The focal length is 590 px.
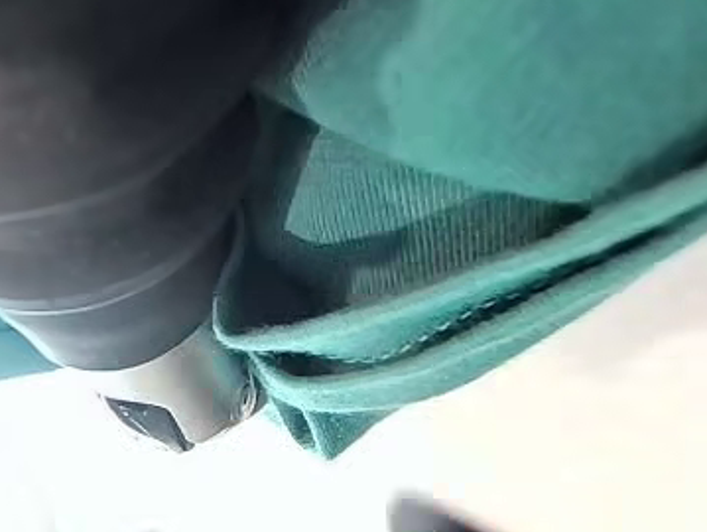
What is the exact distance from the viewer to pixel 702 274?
0.055 metres

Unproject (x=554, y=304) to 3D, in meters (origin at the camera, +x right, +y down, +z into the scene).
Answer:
(0.019, 0.004, 0.061)

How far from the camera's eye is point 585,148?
0.058m

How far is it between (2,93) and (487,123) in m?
0.041

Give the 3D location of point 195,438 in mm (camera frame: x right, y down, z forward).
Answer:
(-26, 28, 98)

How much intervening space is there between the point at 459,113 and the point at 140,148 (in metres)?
0.030

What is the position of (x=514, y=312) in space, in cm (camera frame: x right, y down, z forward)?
(1.6, 0.4, 6.2)

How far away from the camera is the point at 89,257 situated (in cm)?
5.5

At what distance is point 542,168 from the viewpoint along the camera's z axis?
0.196 ft

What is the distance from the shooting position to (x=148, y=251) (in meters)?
0.057

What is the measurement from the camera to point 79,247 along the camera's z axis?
0.055 meters

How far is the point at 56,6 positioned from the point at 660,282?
0.055m

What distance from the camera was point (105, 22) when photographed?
0.128 ft

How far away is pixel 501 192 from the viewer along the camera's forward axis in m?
0.064

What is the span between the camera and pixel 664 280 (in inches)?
2.27
